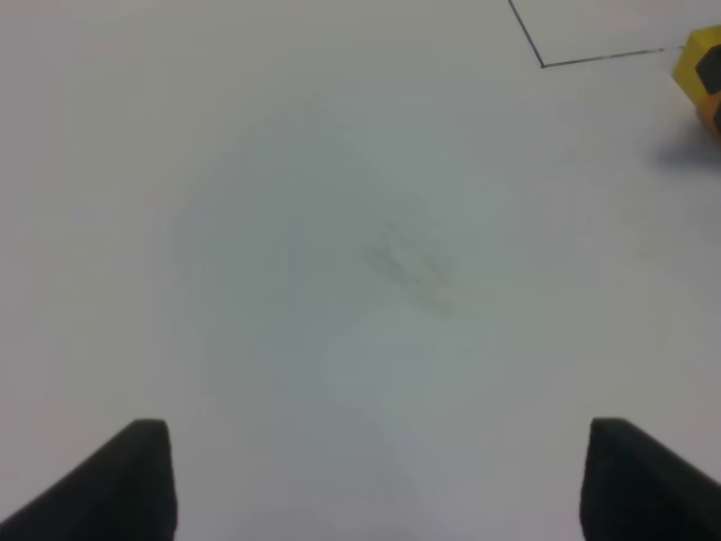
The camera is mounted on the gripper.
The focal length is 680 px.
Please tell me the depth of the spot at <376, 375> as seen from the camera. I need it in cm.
Roughly 36.4 cm.
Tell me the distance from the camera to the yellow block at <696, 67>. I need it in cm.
The depth is 42.9 cm.
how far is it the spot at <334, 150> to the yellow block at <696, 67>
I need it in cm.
Roughly 23.3 cm.
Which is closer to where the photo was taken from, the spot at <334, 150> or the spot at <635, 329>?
The spot at <635, 329> sits closer.
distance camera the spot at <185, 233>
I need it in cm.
Close to 42.4 cm.
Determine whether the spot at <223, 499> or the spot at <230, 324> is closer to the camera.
The spot at <223, 499> is the nearer one.
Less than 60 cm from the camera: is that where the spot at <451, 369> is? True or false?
true
